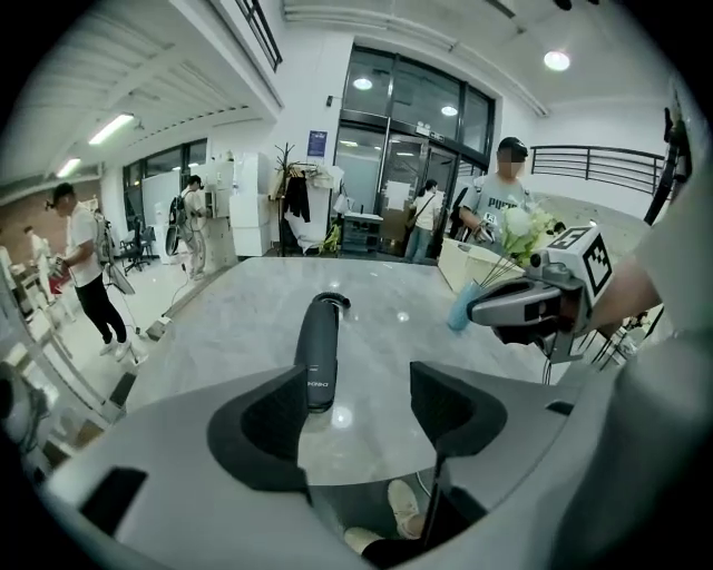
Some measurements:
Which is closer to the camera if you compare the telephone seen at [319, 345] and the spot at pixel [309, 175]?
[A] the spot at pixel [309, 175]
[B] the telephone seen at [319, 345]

[B]

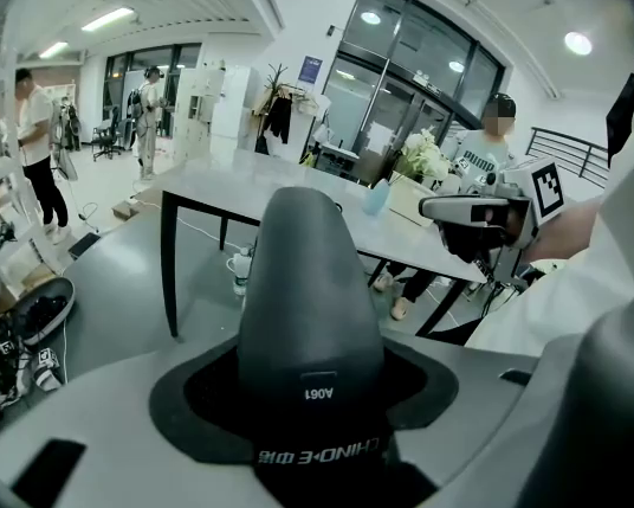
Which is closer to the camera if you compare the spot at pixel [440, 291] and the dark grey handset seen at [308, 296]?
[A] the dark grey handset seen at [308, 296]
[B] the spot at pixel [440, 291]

[A]

